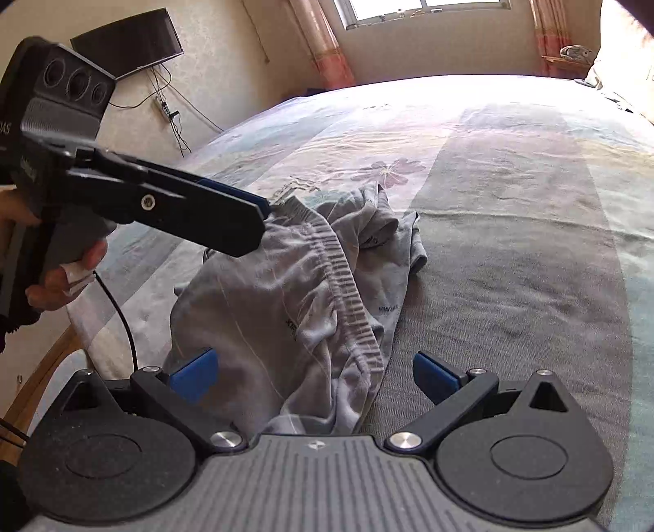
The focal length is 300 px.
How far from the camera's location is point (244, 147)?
0.90m

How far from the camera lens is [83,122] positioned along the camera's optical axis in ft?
0.42

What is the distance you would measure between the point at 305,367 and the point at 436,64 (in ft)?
8.43

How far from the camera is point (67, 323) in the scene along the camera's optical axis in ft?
4.42

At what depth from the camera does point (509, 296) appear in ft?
0.67

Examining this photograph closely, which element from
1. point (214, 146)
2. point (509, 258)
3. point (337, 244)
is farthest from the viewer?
point (214, 146)

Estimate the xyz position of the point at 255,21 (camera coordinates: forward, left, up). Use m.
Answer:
(1.962, 0.543, 2.333)

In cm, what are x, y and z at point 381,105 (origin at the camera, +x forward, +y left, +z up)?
(78.9, -19.6, 52.4)

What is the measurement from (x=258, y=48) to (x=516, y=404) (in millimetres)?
2977

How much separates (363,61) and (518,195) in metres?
2.53

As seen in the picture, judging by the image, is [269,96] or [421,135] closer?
[421,135]

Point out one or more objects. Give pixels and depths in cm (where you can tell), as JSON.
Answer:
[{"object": "wall screen", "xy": [131, 41]}, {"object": "shorts", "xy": [285, 295], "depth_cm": 17.8}, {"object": "elastic waistband", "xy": [339, 278], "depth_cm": 18.5}]

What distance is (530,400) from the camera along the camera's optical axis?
0.210 ft

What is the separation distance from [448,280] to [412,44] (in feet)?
8.26

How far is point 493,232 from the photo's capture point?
0.26 metres

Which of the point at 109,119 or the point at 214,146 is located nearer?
the point at 214,146

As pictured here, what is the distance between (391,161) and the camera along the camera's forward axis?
0.46 m

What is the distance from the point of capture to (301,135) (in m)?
0.76
